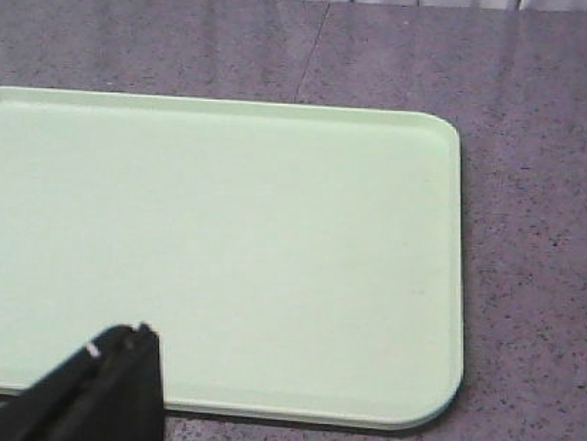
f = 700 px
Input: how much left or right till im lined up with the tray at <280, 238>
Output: 54 millimetres to the left
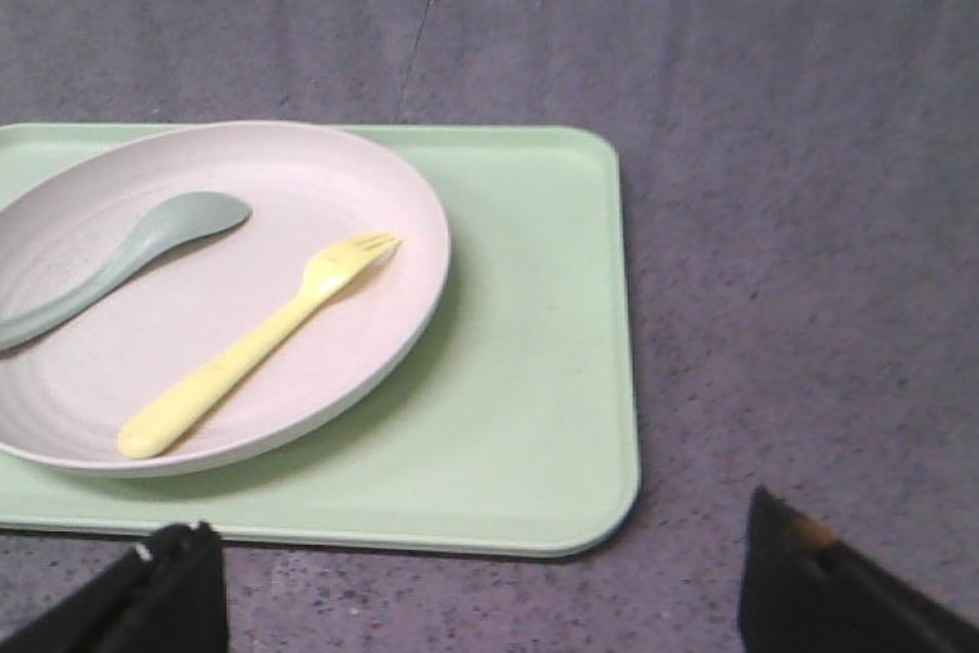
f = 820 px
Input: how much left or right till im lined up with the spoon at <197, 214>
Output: 136 millimetres to the left
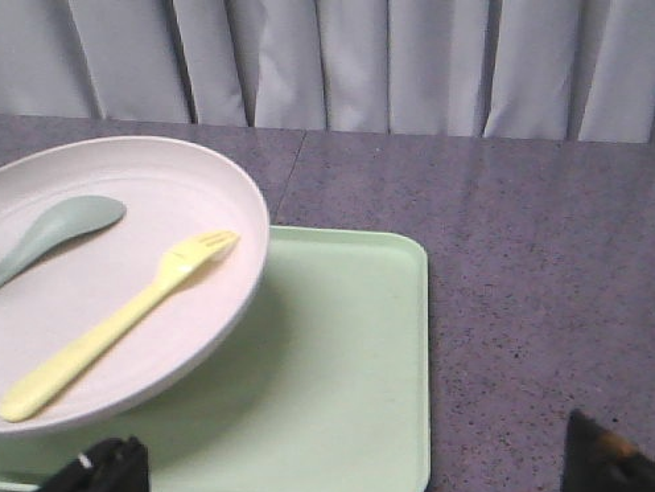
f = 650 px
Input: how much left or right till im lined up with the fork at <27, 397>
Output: 168 millimetres to the left
